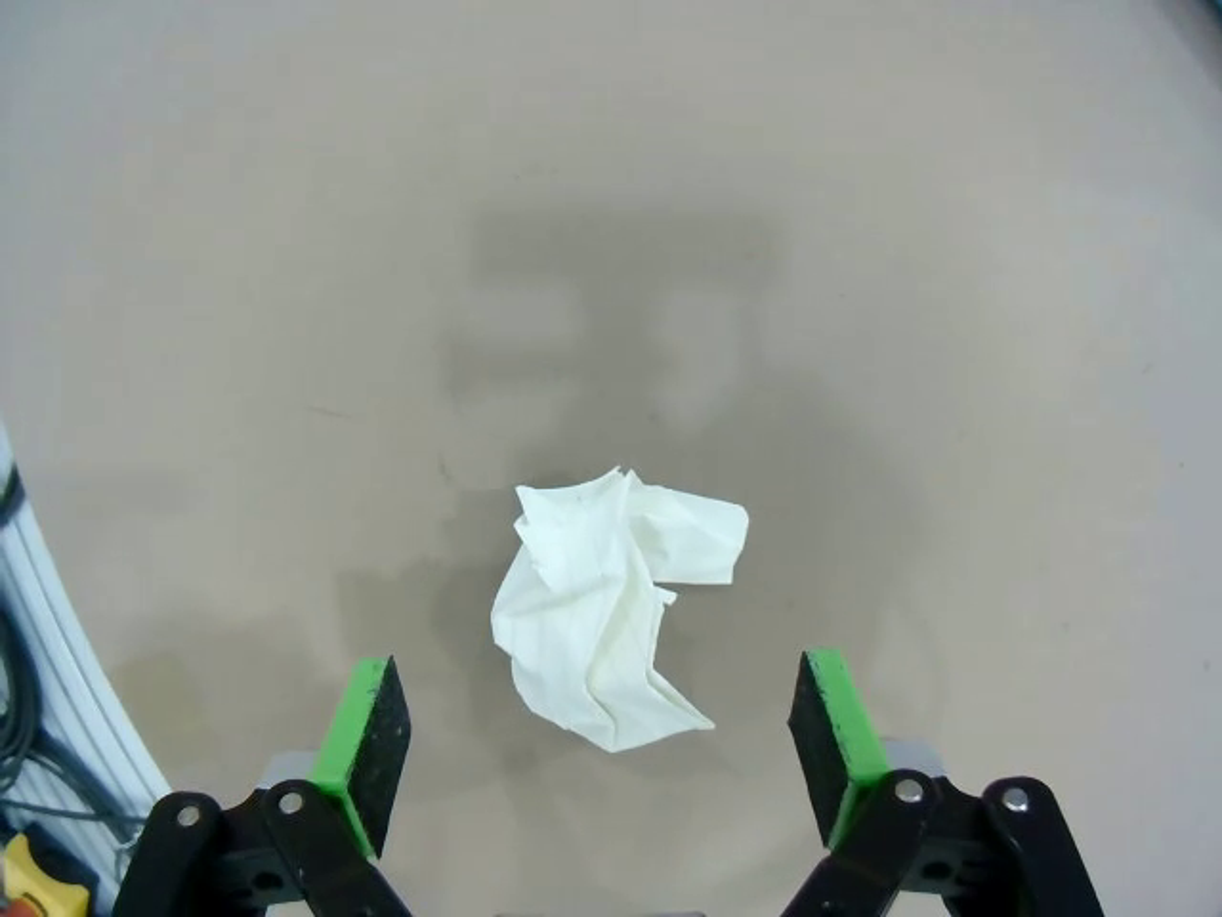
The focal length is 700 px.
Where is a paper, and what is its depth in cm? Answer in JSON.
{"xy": [579, 602], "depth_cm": 15.7}
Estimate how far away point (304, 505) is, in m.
0.186
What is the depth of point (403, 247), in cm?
17.3
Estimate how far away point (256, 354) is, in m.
0.178
